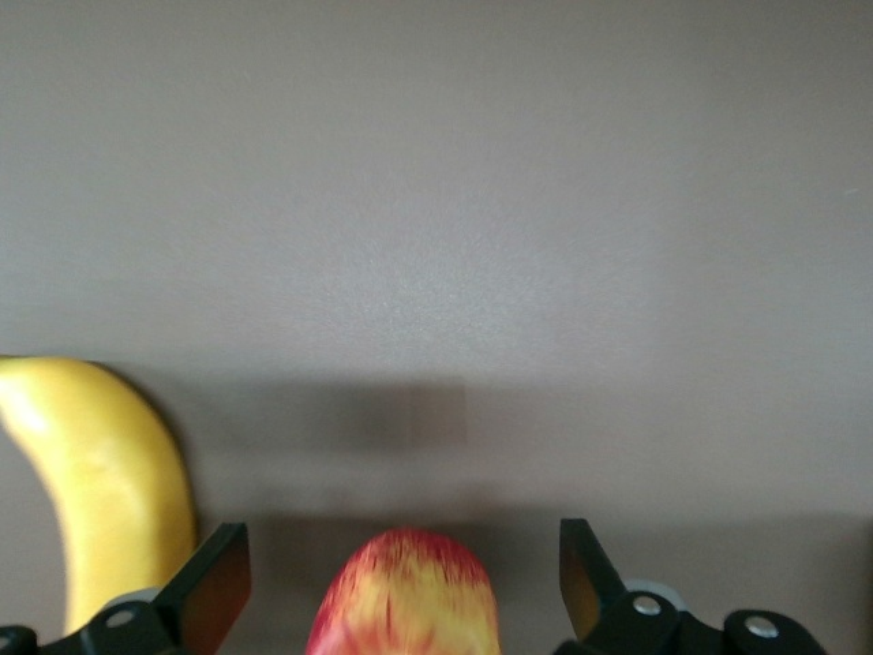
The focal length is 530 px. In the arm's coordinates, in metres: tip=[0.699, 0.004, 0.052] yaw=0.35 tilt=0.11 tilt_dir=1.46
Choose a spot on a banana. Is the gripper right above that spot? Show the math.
Banana: at (104, 478)
Spot straight below the gripper: (410, 483)
Offset right in the image ≈ -0.110 m
Offset up in the image ≈ 0.013 m
Image right, in the arm's axes = (cos(yaw), sin(yaw)) = (cos(0.35), sin(0.35)) = (0.939, 0.343)
Image up, in the arm's axes = (-sin(yaw), cos(yaw)) = (-0.343, 0.939)
Move = offset right * image right + offset up * image up = -0.110 * (0.939, 0.343) + 0.013 * (-0.343, 0.939) = (-0.108, -0.026) m
Target = tip + move = (0.699, 0.004) + (-0.108, -0.026) = (0.591, -0.022) m
Distance to move = sqrt((-0.108)^2 + (-0.026)^2) = 0.111 m
Lined up (within 0.02 m)? 0.111 >= 0.02, so no
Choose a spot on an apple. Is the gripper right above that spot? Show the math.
Apple: at (405, 606)
Spot straight below the gripper: (410, 483)
Offset right in the image ≈ -0.002 m
Offset up in the image ≈ -0.028 m
Image right, in the arm's axes = (cos(yaw), sin(yaw)) = (cos(0.35), sin(0.35)) = (0.939, 0.343)
Image up, in the arm's axes = (-sin(yaw), cos(yaw)) = (-0.343, 0.939)
Move = offset right * image right + offset up * image up = -0.002 * (0.939, 0.343) + (-0.028) * (-0.343, 0.939) = (0.008, -0.027) m
Target = tip + move = (0.699, 0.004) + (0.008, -0.027) = (0.707, -0.023) m
Distance to move = sqrt(0.008^2 + (-0.027)^2) = 0.028 m
Lined up (within 0.02 m)? 0.028 >= 0.02, so no
